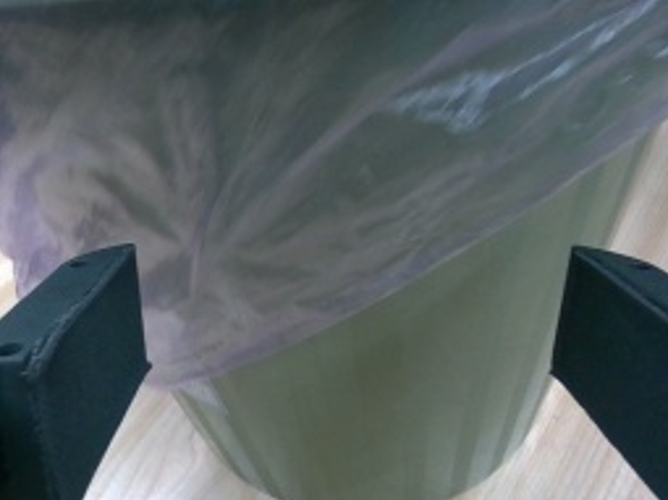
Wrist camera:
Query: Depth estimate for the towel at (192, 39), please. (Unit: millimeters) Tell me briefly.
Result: I'd need a view that shows the towel, and this one doesn't.
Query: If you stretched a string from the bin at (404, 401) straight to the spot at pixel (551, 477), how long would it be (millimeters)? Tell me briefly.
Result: That's roughly 90 mm.
